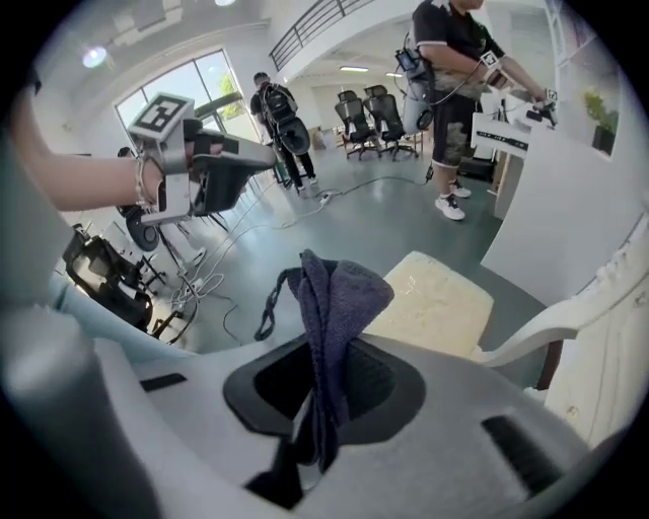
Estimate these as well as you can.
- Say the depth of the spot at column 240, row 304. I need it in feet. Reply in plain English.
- Approximately 3.2 feet.
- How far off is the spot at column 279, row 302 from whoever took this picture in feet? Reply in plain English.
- About 3.0 feet.
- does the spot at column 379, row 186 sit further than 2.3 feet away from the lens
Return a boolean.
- True
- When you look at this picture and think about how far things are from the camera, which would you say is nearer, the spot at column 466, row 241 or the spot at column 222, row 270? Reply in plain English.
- The spot at column 466, row 241 is closest.
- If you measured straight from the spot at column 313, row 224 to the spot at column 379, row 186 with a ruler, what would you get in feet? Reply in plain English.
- ~2.9 feet
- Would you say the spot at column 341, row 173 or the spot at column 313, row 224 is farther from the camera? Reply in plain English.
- The spot at column 341, row 173 is the more distant one.
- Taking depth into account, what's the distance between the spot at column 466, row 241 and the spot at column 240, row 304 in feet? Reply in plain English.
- Around 5.3 feet, point to point.
